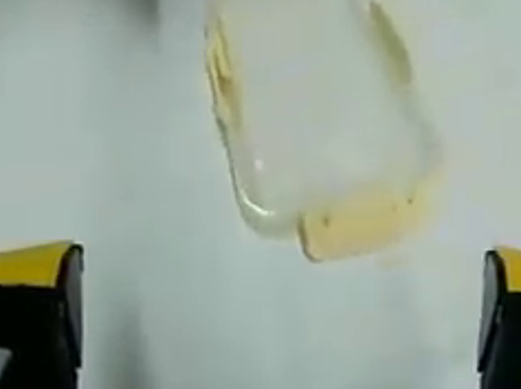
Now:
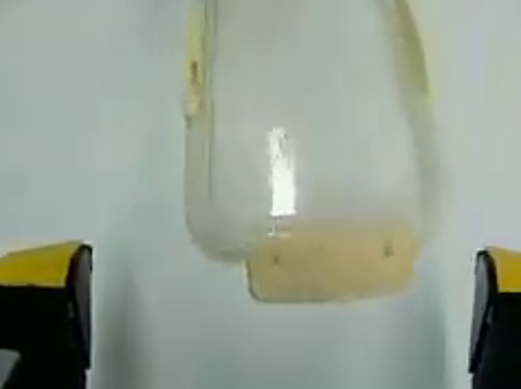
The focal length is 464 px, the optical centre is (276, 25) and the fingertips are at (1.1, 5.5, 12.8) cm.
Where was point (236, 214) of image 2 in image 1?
[279, 196]
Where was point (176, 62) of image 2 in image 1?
[196, 83]
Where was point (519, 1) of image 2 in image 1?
[471, 1]
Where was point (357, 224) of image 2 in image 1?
[377, 188]
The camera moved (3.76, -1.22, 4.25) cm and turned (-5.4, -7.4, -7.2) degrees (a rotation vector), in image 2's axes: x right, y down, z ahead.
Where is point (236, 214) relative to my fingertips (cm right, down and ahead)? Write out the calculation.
Match in image 1: (279, 196)
Lens distortion: significant, but it mostly cancels in the depth
Without the rotation = (279, 196) rotated by (5.4, 7.4, 7.2) degrees = (320, 152)
Disparity in x = 320 - 236 = 84 px
Pixels from centre = 320 - 276 = 44 px
Depth = (focal length * move right - pixels from centre * move ahead) / disparity = (464 * 3.76 - 44 * 4.25) / 84 = (1744.64 - 187) / 84 = 1557.64 / 84 = 18.5 cm
Right of the camera ≈ -1.7 cm
Down from the camera ≈ 8.0 cm
Offset = (right, down, depth) - fingertips = (-1.7, 8.0, 18.5) - (1.1, 5.5, 12.8) = (-2.8, 2.5, 5.7) cm
Between the fingers? no
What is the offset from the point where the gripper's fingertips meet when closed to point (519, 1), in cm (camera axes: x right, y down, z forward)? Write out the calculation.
Match in image 1: (471, 1)
Lens distortion: too large to triangulate
Estimated depth ≈ 26.4 cm
Right of the camera ≈ 15.4 cm
Down from the camera ≈ -1.5 cm
Offset = (right, down, depth) - fingertips = (15.4, -1.5, 26.4) - (1.1, 5.5, 12.8) = (14.3, -7.0, 13.6) cm
Between the fingers? no
